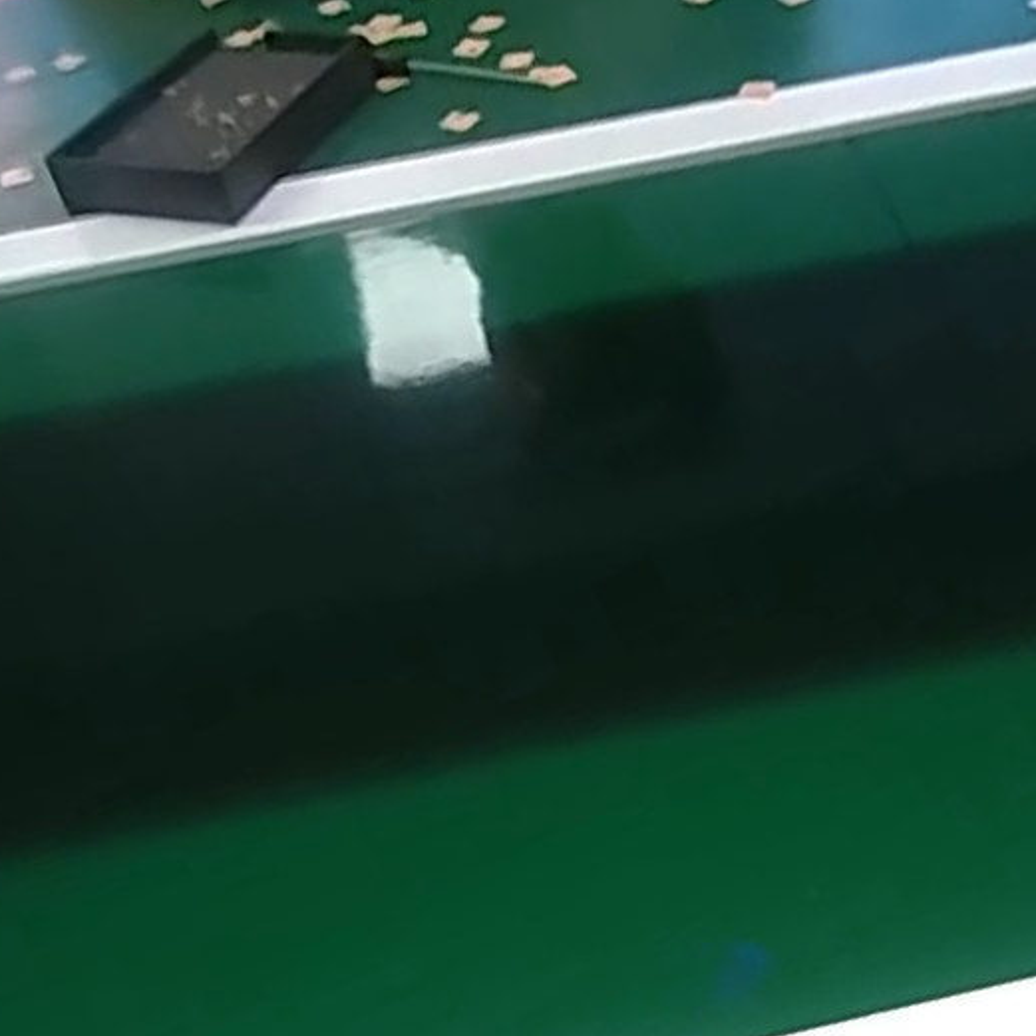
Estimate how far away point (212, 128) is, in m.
0.603
